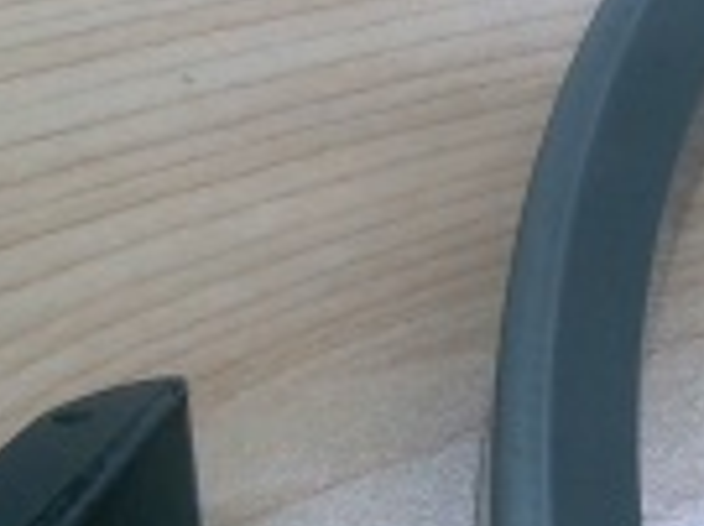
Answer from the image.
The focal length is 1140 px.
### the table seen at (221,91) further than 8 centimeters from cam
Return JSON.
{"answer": true}

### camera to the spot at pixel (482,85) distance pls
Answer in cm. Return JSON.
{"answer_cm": 13.7}

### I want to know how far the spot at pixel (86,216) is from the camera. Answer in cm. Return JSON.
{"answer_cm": 13.3}

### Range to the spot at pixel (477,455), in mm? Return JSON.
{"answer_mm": 110}

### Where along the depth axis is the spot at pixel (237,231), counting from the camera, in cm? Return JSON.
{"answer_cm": 12.9}

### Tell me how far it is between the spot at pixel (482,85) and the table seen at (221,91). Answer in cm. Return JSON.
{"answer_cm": 3.1}

